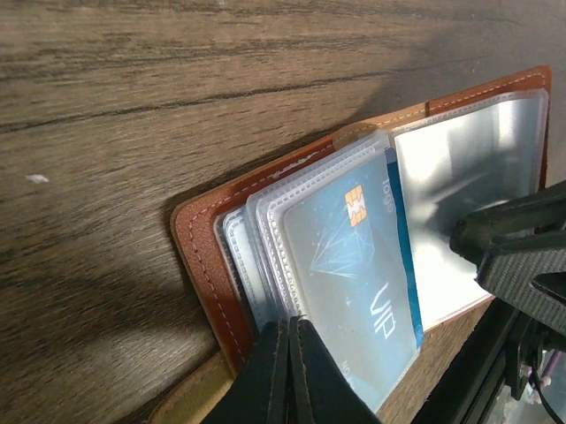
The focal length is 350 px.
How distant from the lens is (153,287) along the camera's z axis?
78 millimetres

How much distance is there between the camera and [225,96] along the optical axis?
86 millimetres

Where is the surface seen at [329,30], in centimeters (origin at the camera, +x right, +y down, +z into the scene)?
(1.4, -5.9, 10.9)

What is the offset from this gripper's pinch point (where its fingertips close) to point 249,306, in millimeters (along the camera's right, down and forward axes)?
(-10, -11, -6)

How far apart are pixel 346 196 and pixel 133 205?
58mm

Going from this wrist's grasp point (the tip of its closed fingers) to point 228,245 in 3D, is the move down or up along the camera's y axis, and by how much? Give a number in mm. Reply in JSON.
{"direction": "up", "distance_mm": 27}

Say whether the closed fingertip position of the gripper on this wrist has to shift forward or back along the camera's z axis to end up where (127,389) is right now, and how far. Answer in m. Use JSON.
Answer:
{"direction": "back", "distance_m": 0.018}

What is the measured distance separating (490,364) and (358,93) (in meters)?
0.262

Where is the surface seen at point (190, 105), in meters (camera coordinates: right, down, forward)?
(-0.022, -0.025, 0.080)

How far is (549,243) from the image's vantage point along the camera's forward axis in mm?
108

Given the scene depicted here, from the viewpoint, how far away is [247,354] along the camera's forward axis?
0.299ft

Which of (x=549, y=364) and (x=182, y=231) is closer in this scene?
(x=182, y=231)

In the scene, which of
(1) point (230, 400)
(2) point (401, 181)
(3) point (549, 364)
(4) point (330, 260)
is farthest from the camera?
(3) point (549, 364)

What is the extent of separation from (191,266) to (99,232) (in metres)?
0.021

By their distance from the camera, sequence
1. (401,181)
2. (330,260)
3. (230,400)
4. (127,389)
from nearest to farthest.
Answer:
(230,400) < (127,389) < (330,260) < (401,181)

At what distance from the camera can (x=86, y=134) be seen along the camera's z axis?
6.6 cm

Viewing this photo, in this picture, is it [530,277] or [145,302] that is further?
[530,277]

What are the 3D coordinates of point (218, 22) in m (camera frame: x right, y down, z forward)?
(-0.016, -0.046, 0.083)

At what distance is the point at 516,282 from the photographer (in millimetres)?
113

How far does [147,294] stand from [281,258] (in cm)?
3.3

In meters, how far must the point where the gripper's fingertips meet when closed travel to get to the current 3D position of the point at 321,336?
0.011

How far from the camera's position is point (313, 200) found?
93mm

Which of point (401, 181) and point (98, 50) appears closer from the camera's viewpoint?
point (98, 50)

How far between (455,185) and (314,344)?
0.304ft

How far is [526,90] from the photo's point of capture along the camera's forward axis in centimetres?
12.9

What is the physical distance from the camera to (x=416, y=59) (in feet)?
0.488

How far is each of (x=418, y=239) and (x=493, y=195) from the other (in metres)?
0.039
